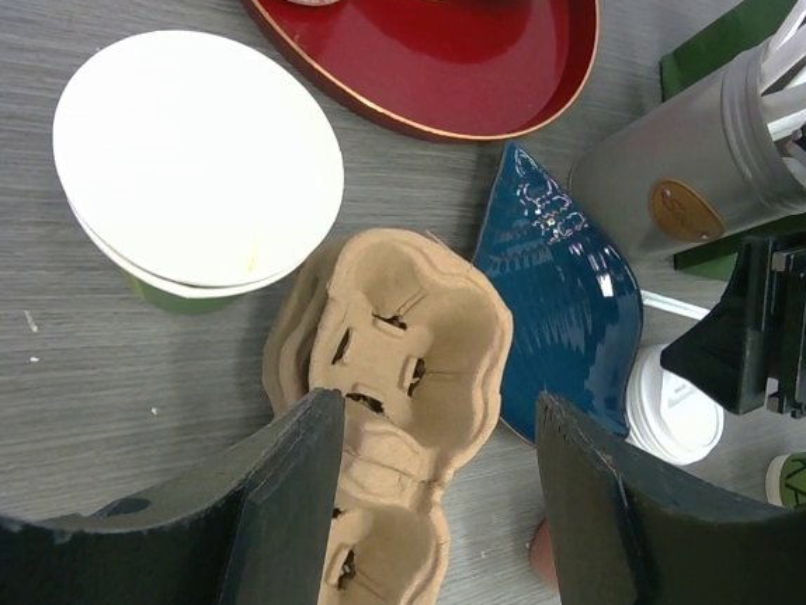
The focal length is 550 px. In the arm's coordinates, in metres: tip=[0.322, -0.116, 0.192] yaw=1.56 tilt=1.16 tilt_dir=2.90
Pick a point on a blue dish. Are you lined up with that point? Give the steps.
Blue dish: at (569, 289)
Going straight down, the gripper lands at: (287, 432)
Gap right in the image ~ 0.184 m
Gap up in the image ~ 0.103 m
Image right, in the arm's axes = (cos(yaw), sin(yaw)) = (cos(1.56), sin(1.56)) = (0.011, 1.000)
Image up, in the arm's axes = (-sin(yaw), cos(yaw)) = (-1.000, 0.011)
Move = gap right * image right + gap up * image up = 0.184 * (0.011, 1.000) + 0.103 * (-1.000, 0.011) = (-0.101, 0.185) m
Target = tip + move = (0.322, -0.116) + (-0.101, 0.185) = (0.221, 0.069) m
Distance to move = sqrt((-0.101)**2 + 0.185**2) = 0.211 m
Lined up (within 0.02 m)? 0.211 >= 0.02, so no
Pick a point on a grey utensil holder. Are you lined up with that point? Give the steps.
Grey utensil holder: at (694, 174)
Going straight down, the gripper lands at: (287, 432)
Gap right in the image ~ 0.210 m
Gap up in the image ~ 0.156 m
Image right, in the arm's axes = (cos(yaw), sin(yaw)) = (cos(1.56), sin(1.56)) = (0.011, 1.000)
Image up, in the arm's axes = (-sin(yaw), cos(yaw)) = (-1.000, 0.011)
Move = gap right * image right + gap up * image up = 0.210 * (0.011, 1.000) + 0.156 * (-1.000, 0.011) = (-0.154, 0.212) m
Target = tip + move = (0.322, -0.116) + (-0.154, 0.212) = (0.168, 0.096) m
Distance to move = sqrt((-0.154)**2 + 0.212**2) = 0.262 m
Lined up (within 0.02 m)? 0.262 >= 0.02, so no
